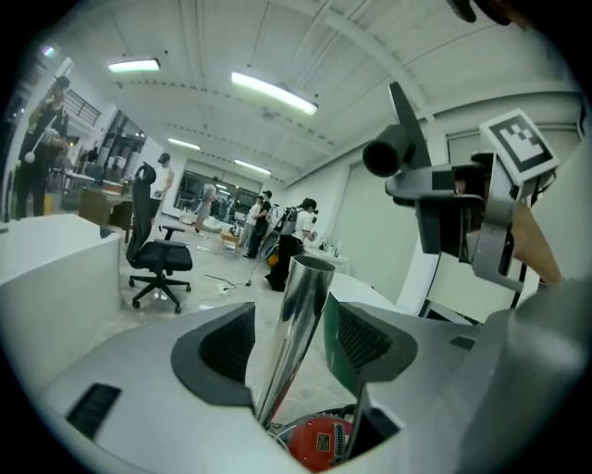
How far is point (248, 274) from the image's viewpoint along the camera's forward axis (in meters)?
2.30

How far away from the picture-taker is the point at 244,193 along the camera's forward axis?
15.125 feet

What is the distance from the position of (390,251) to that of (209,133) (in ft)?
16.94

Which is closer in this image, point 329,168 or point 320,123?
point 320,123

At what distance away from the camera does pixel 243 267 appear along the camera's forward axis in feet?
8.39

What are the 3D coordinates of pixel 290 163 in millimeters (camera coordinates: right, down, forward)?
(-258, -2281, 4204)

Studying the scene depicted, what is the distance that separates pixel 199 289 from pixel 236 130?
3662 millimetres

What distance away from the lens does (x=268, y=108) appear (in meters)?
2.00

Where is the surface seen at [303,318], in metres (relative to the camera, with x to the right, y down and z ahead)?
(0.003, 0.057, 0.087)

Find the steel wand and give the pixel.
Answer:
(301, 297)

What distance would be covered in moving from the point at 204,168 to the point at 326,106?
4387 millimetres

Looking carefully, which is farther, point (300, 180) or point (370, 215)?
point (300, 180)

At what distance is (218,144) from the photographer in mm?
3542

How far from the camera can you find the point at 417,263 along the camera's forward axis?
1.07 m

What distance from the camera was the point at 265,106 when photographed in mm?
1940

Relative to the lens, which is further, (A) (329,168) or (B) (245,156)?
(B) (245,156)

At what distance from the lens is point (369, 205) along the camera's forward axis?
2.02 meters

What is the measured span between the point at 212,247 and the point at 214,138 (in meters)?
3.30
